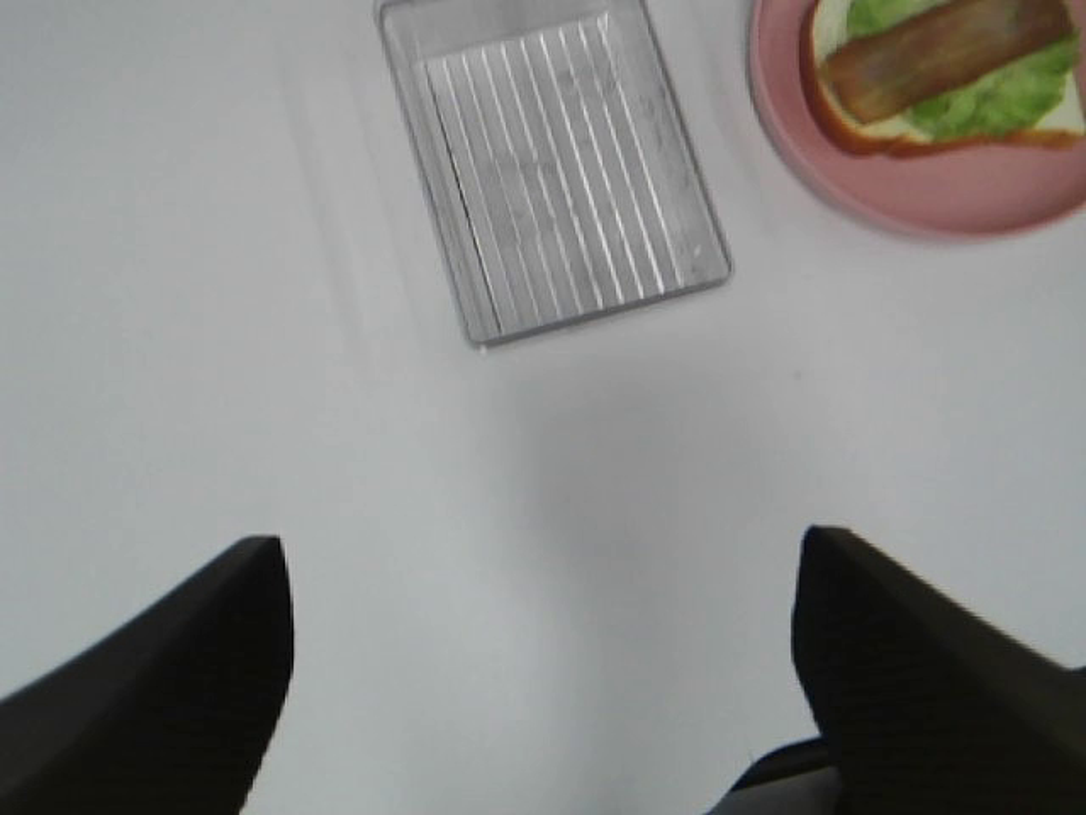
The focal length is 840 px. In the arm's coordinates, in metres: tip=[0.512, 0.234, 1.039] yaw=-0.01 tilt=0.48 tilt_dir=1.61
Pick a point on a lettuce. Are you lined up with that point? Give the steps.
Lettuce: at (1012, 97)
Going straight down, the gripper lands at: (540, 504)
Gap right in the picture ≈ 0.235 m
Gap up in the picture ≈ 0.208 m
Picture right, in the arm's axes = (cos(yaw), sin(yaw)) = (cos(-0.01), sin(-0.01)) = (1.000, -0.010)
Picture up, in the arm's axes = (-sin(yaw), cos(yaw)) = (0.010, 1.000)
Move = gap right × picture right + gap up × picture up = 0.235 × (1.000, -0.010) + 0.208 × (0.010, 1.000) = (0.237, 0.206) m
New position = tip + move = (0.512, 0.234) + (0.237, 0.206) = (0.749, 0.440) m
Distance to move = √(0.237² + 0.206²) = 0.314 m
Lined up (within 0.02 m)? 0.314 ≥ 0.02, so no
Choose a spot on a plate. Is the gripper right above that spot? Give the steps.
Plate: at (978, 191)
Going straight down, the gripper lands at: (540, 504)
Gap right in the picture ≈ 0.226 m
Gap up in the picture ≈ 0.166 m
Picture right, in the arm's axes = (cos(yaw), sin(yaw)) = (cos(-0.01), sin(-0.01)) = (1.000, -0.010)
Picture up, in the arm's axes = (-sin(yaw), cos(yaw)) = (0.010, 1.000)
Move = gap right × picture right + gap up × picture up = 0.226 × (1.000, -0.010) + 0.166 × (0.010, 1.000) = (0.228, 0.164) m
New position = tip + move = (0.512, 0.234) + (0.228, 0.164) = (0.740, 0.398) m
Distance to move = √(0.228² + 0.164²) = 0.281 m
Lined up (within 0.02 m)? 0.281 ≥ 0.02, so no
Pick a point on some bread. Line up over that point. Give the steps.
Bread: at (1061, 128)
Going straight down, the gripper lands at: (540, 504)
Gap right in the picture ≈ 0.261 m
Gap up in the picture ≈ 0.194 m
Picture right, in the arm's axes = (cos(yaw), sin(yaw)) = (cos(-0.01), sin(-0.01)) = (1.000, -0.010)
Picture up, in the arm's axes = (-sin(yaw), cos(yaw)) = (0.010, 1.000)
Move = gap right × picture right + gap up × picture up = 0.261 × (1.000, -0.010) + 0.194 × (0.010, 1.000) = (0.263, 0.191) m
New position = tip + move = (0.512, 0.234) + (0.263, 0.191) = (0.775, 0.425) m
Distance to move = √(0.263² + 0.191²) = 0.325 m
Lined up before the move (within 0.02 m)? 0.325 ≥ 0.02, so no
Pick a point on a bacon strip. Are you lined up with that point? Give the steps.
Bacon strip: at (959, 41)
Going straight down, the gripper lands at: (540, 504)
Gap right in the picture ≈ 0.209 m
Gap up in the picture ≈ 0.237 m
Picture right, in the arm's axes = (cos(yaw), sin(yaw)) = (cos(-0.01), sin(-0.01)) = (1.000, -0.010)
Picture up, in the arm's axes = (-sin(yaw), cos(yaw)) = (0.010, 1.000)
Move = gap right × picture right + gap up × picture up = 0.209 × (1.000, -0.010) + 0.237 × (0.010, 1.000) = (0.211, 0.235) m
New position = tip + move = (0.512, 0.234) + (0.211, 0.235) = (0.723, 0.469) m
Distance to move = √(0.211² + 0.235²) = 0.316 m
Lined up (within 0.02 m)? 0.316 ≥ 0.02, so no
